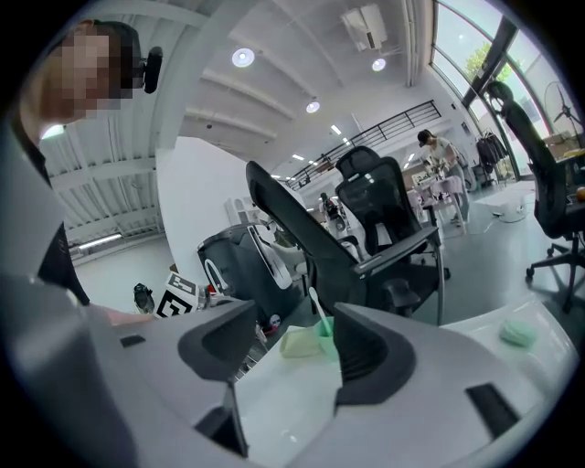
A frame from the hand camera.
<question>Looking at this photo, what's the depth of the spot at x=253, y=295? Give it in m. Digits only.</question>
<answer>1.137</answer>
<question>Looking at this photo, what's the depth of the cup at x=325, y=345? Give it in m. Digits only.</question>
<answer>0.239</answer>
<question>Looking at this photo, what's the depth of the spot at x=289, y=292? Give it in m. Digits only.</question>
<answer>1.433</answer>
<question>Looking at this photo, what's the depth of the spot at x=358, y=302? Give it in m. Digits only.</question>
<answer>0.312</answer>
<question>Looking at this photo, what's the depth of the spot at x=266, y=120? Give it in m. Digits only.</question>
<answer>4.957</answer>
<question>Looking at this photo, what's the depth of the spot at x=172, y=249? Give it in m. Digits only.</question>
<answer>1.150</answer>
